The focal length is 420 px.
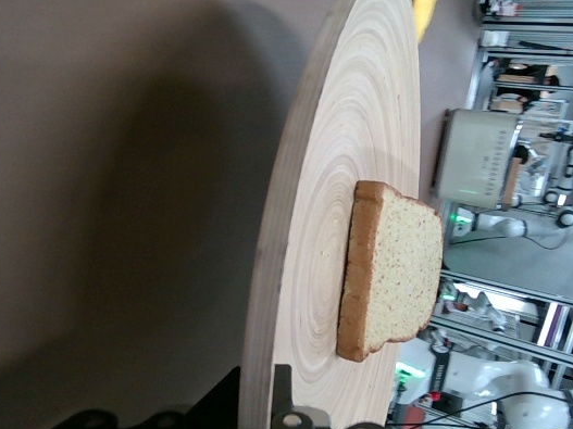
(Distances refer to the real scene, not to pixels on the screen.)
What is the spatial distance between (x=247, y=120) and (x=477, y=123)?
977mm

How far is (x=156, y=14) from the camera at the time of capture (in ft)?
0.537

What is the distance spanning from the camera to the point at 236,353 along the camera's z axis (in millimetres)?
285

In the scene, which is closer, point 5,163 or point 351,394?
point 5,163

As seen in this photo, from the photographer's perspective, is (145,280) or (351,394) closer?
(145,280)

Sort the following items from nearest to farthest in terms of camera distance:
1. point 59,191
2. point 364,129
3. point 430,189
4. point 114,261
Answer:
1. point 59,191
2. point 114,261
3. point 364,129
4. point 430,189

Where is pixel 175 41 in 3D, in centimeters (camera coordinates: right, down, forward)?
(-4.6, -7.2, 17.7)

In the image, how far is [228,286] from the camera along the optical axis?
0.258 meters

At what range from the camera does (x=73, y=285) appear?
15.3cm

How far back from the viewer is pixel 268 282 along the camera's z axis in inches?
4.52

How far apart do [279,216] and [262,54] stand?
0.152m

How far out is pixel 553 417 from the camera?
1080 millimetres

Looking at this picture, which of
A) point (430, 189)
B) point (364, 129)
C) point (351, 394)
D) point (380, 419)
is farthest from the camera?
point (430, 189)

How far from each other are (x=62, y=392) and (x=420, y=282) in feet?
0.813

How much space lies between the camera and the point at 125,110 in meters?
0.161

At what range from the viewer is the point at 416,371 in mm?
1073

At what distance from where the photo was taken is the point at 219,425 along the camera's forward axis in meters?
0.121

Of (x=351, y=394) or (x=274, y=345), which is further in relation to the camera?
(x=351, y=394)

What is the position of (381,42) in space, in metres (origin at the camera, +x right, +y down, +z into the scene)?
(0.048, -0.088, 0.219)

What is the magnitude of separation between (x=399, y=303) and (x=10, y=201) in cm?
24.1

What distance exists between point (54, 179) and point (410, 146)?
250 millimetres

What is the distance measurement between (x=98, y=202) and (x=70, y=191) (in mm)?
14

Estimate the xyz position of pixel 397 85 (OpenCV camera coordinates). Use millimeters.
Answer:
(68, -79, 262)
